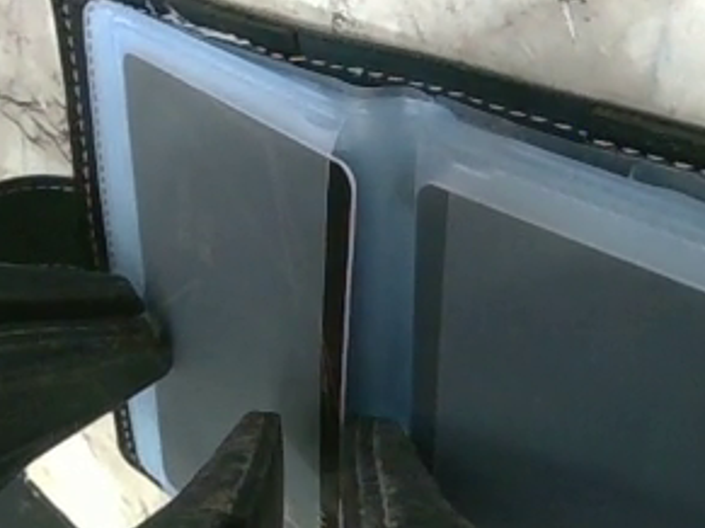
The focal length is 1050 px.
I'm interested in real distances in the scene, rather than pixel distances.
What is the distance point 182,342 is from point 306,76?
0.184 ft

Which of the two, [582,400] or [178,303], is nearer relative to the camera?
[582,400]

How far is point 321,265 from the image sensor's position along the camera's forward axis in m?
0.137

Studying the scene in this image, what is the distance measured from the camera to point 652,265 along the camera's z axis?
104 millimetres

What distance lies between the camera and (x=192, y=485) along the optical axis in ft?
0.370

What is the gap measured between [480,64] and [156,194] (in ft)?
0.202

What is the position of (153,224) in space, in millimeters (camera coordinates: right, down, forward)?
(-31, -6, 168)

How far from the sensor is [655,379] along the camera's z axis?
0.353ft

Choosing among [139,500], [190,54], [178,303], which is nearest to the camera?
[190,54]

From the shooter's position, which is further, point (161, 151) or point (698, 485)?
point (161, 151)

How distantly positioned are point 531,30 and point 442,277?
3.0 cm

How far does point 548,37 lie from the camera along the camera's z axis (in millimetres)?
117

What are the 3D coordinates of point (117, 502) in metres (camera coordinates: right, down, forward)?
(-0.054, 0.055, 0.240)

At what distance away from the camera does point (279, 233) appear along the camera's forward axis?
0.466 feet

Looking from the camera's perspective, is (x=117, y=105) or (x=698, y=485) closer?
(x=698, y=485)

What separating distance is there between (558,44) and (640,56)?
1.0cm

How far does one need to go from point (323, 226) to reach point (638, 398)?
0.149ft

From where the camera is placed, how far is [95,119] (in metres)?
0.172

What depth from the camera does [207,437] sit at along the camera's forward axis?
17.7 cm

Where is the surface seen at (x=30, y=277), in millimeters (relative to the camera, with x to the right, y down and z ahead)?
(-51, 2, 166)

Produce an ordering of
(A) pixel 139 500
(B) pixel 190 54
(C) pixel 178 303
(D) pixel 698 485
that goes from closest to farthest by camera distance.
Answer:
(D) pixel 698 485 < (B) pixel 190 54 < (C) pixel 178 303 < (A) pixel 139 500

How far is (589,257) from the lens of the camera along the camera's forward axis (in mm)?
109
